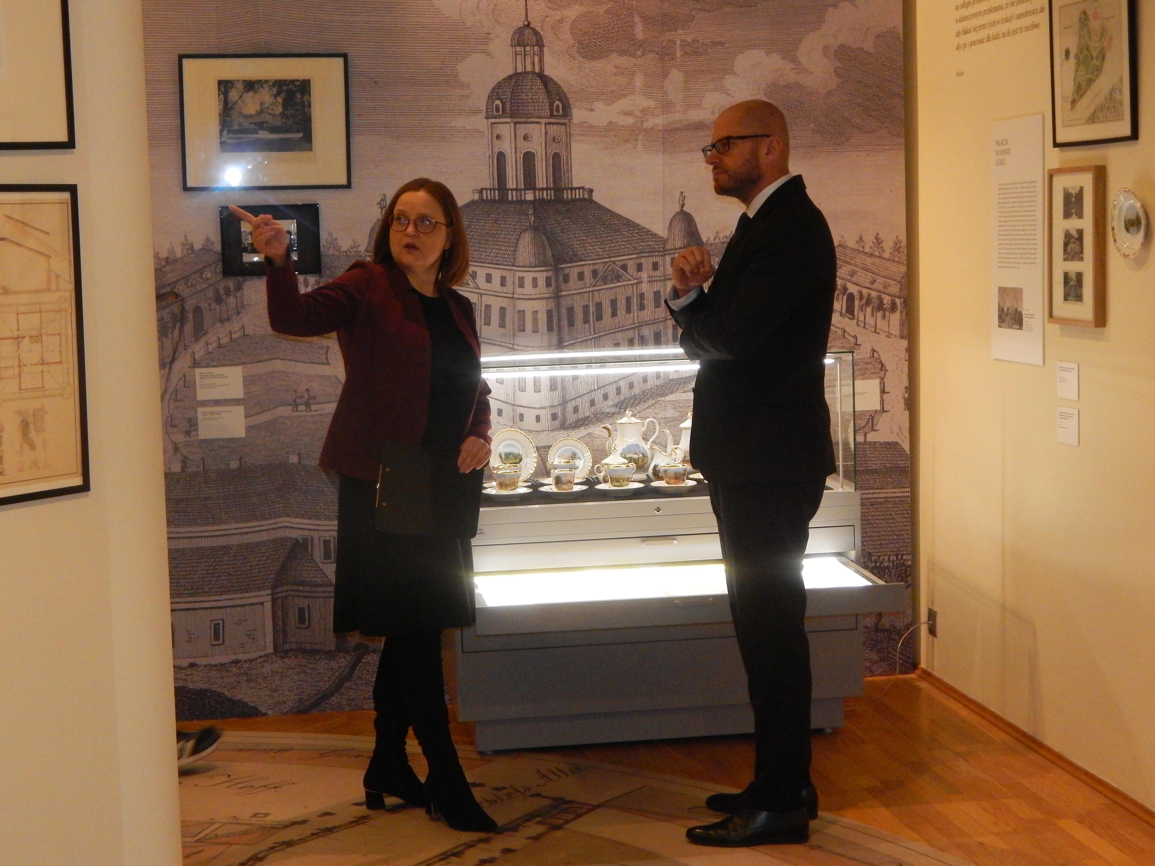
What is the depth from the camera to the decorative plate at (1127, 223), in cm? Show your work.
Opposite edges: (1129, 189), (1129, 258)
Actual size across the view ≈ 17.1 cm
Apparent size = 258 - 189 = 69 px
Focal length ≈ 2030 px
Depth = focal length * actual size / apparent size = 2030 * 17.1 / 69 = 503.1 cm
